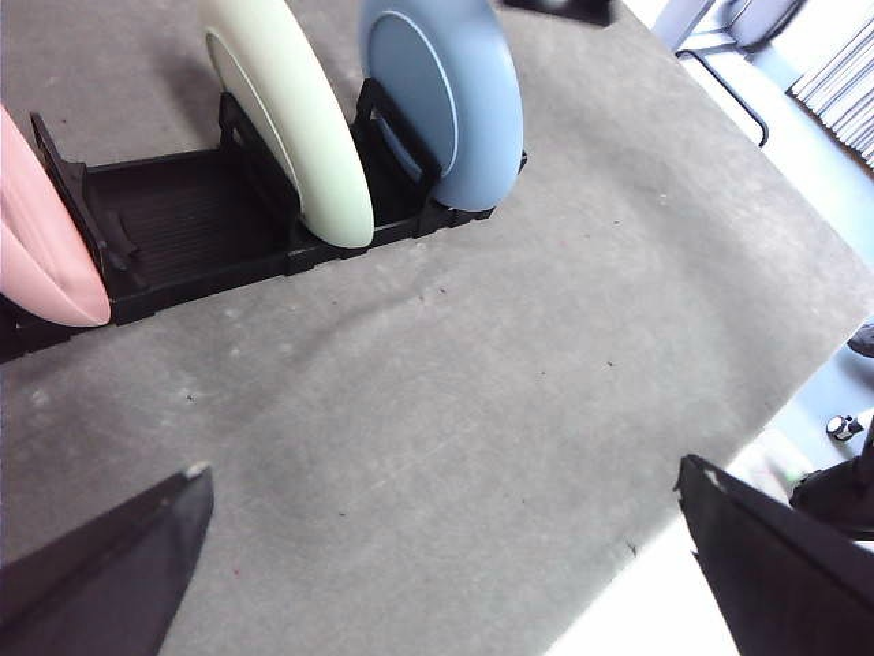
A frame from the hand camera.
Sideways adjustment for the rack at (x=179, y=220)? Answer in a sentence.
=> Lining my fingers up with the rack at (x=179, y=220) takes a sideways move of 19.4 centimeters to the left.
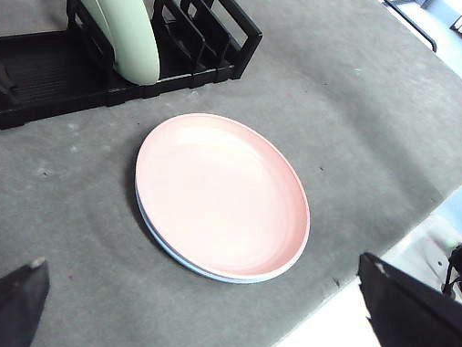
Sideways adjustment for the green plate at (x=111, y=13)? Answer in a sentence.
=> Lining my fingers up with the green plate at (x=111, y=13) takes a sideways move of 8.6 centimeters to the left.
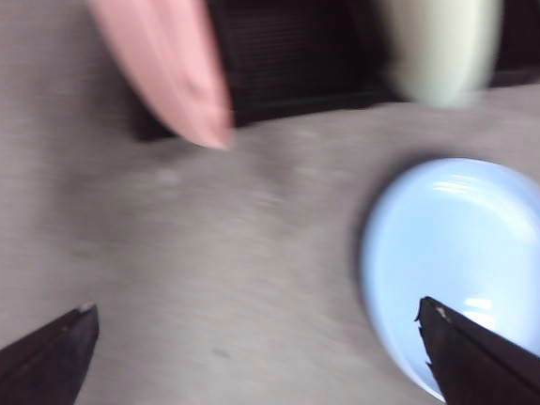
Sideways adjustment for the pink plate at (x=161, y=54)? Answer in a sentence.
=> Lining my fingers up with the pink plate at (x=161, y=54) takes a sideways move of 4.5 centimeters to the left.
